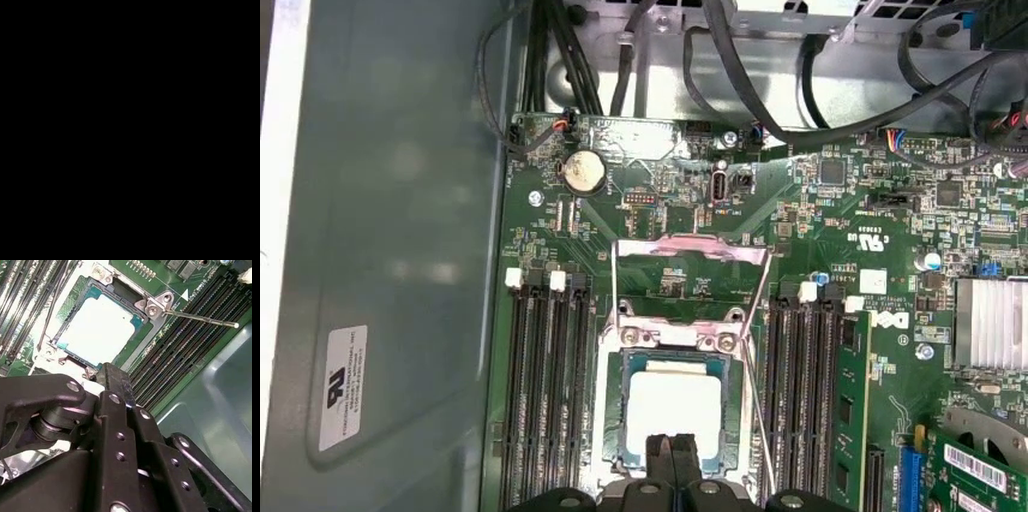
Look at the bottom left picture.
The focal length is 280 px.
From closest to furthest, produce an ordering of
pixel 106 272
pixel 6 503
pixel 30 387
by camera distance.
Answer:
1. pixel 6 503
2. pixel 30 387
3. pixel 106 272

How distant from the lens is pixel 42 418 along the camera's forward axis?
0.108m

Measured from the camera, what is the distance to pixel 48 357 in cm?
22.0

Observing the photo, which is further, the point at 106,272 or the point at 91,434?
the point at 106,272

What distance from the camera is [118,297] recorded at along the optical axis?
0.203 m

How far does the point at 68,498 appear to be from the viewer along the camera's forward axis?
69 mm

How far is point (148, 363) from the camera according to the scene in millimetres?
234

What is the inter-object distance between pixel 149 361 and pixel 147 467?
0.141 m

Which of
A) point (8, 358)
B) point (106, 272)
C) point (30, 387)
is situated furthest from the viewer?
point (8, 358)

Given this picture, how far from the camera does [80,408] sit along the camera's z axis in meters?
0.114

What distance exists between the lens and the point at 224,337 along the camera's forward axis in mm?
231

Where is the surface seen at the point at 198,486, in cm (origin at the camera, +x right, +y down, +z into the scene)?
(2.9, 4.0, 11.3)

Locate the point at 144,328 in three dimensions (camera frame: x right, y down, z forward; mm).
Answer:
(13, -44, 222)

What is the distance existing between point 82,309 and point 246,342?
5.01 inches

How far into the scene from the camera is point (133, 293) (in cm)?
20.5

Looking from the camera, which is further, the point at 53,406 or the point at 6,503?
the point at 53,406

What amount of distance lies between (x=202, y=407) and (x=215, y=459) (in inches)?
1.92

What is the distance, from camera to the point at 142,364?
234mm

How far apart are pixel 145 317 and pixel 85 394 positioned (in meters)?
0.112

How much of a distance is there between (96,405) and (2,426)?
0.166 ft

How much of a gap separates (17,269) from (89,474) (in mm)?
163

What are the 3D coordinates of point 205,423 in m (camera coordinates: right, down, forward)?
(0.058, 0.028, 0.213)
